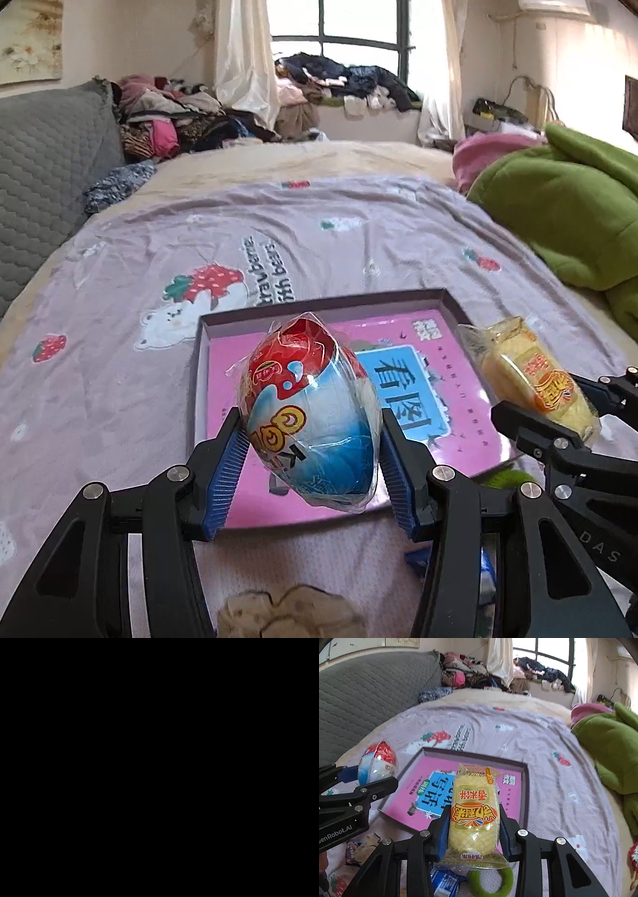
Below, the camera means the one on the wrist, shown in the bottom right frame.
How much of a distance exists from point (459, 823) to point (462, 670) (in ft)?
6.03

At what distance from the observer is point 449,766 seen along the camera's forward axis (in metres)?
0.34

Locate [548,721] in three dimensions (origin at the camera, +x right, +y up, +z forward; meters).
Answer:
(0.375, 0.245, 0.594)

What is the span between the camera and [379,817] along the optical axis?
22.0 centimetres

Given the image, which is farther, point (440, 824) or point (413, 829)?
point (413, 829)

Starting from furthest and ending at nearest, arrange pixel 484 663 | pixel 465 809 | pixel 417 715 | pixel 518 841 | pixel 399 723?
pixel 484 663 → pixel 417 715 → pixel 399 723 → pixel 465 809 → pixel 518 841

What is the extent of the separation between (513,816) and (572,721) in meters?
0.63

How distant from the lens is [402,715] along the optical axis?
0.66 m

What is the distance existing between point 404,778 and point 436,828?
0.27 metres

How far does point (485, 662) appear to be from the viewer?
170.6 cm

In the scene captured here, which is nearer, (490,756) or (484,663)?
(490,756)

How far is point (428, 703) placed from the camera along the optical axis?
0.90 m

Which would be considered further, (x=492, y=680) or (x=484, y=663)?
(x=484, y=663)

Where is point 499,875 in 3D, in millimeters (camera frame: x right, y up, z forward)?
(36, -175, 157)

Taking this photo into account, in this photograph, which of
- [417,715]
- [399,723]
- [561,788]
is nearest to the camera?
[561,788]

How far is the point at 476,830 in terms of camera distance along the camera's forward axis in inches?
3.31

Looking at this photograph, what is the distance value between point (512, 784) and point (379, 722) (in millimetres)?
885

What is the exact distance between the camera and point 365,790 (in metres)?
0.08

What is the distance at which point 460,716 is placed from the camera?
0.59m

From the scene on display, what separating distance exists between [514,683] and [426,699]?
67.45 inches

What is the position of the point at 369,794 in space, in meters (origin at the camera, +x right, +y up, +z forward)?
(-0.094, -0.022, 0.083)

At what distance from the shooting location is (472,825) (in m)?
0.09
